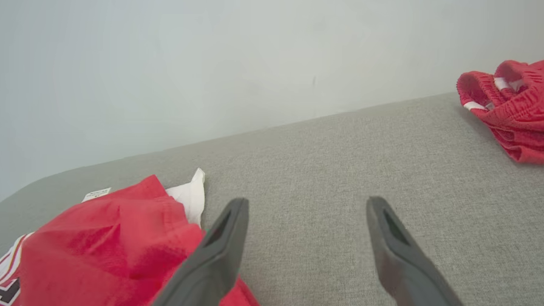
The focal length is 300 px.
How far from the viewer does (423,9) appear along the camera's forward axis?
436mm

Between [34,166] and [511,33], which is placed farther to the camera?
[34,166]

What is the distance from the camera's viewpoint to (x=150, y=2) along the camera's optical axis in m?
0.536

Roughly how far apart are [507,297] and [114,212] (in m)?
0.267

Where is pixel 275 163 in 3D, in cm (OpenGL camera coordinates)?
(0.4, -1.1, -32.0)

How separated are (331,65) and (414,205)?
363mm

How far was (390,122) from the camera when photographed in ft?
1.058

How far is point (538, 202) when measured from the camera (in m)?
0.170

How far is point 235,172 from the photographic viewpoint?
0.331 metres

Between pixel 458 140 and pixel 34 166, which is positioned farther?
pixel 34 166

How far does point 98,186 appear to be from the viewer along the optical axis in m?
0.427

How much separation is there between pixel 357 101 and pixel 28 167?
32.63 inches

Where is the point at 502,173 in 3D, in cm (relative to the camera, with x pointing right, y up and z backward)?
(17.3, -1.5, -20.0)

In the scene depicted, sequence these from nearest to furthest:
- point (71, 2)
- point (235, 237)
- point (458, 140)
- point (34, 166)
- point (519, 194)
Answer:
1. point (235, 237)
2. point (519, 194)
3. point (458, 140)
4. point (71, 2)
5. point (34, 166)

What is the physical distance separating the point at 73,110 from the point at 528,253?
31.43 inches

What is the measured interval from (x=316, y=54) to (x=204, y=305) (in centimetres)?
49.3

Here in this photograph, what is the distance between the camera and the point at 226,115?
2.013 ft

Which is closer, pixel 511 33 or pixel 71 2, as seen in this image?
pixel 511 33

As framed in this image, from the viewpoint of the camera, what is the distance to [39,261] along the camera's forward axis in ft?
0.628

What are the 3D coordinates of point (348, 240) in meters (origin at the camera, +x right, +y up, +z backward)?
(0.054, -0.061, -0.201)

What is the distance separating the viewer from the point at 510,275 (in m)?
0.142

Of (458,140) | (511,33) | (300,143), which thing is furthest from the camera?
(511,33)

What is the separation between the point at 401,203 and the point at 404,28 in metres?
0.357
